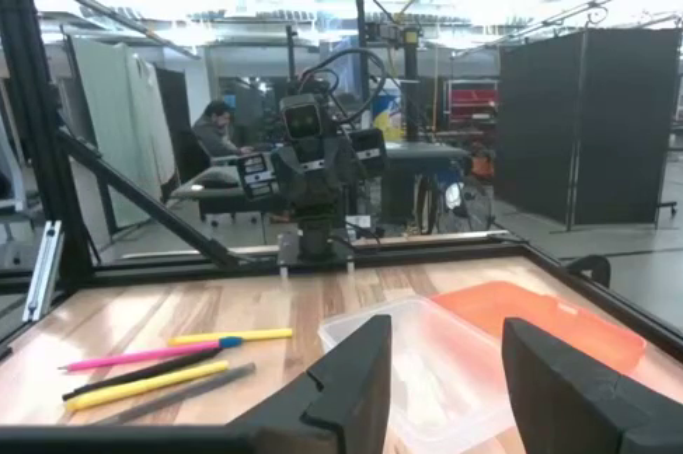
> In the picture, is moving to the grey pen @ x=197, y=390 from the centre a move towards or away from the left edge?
towards
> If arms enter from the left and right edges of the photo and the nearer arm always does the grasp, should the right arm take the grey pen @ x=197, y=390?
no
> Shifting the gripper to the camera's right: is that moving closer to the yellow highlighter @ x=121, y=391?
no
